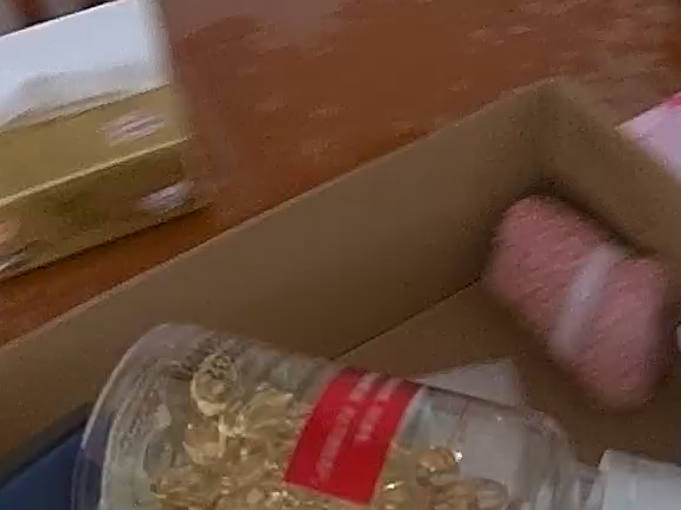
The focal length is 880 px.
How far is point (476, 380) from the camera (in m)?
0.357
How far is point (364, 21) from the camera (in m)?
0.554
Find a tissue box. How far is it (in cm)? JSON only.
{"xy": [37, 192], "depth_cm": 40.4}
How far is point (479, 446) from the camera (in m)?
0.113
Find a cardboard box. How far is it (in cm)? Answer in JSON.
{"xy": [366, 271], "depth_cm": 35.5}
